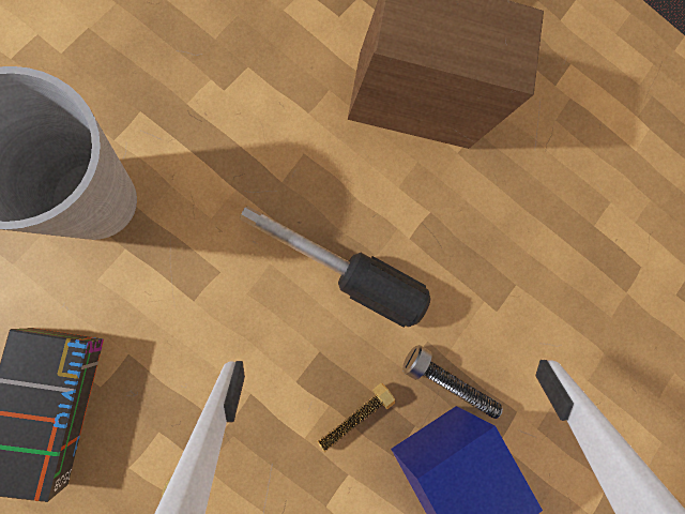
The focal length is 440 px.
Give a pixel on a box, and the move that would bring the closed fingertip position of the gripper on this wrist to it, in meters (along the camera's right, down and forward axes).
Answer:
(34,414), offset (-0.163, 0.047, 0.090)

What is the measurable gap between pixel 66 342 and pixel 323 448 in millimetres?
145

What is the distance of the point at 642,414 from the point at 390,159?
0.23 metres

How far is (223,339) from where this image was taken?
250 mm

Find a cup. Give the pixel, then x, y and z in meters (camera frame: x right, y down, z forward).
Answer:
(21, 156), at (-0.157, -0.049, 0.211)

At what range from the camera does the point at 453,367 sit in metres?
0.27

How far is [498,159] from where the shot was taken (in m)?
0.29

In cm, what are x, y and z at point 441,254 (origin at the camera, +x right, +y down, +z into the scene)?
(6.3, -0.2, 27.8)

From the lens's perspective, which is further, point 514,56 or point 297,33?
point 297,33

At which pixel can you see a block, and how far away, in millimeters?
[463, 468], 215 millimeters

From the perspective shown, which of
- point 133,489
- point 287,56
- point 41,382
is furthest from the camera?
point 287,56

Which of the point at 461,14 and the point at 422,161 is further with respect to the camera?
the point at 422,161

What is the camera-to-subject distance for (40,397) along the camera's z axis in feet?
0.69

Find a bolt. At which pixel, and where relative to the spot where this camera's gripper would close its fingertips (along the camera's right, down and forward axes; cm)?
(359, 416), offset (-0.4, 6.0, 12.9)

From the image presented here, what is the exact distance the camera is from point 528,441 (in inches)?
10.69

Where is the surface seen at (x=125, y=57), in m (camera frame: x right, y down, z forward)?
(-0.131, -0.121, 0.261)

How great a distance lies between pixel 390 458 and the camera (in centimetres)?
25.7

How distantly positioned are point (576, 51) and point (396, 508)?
1.074ft

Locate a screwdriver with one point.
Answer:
(356,274)

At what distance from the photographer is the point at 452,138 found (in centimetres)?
27.9

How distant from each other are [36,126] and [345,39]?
18.6 centimetres

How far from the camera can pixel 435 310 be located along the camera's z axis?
0.894 ft
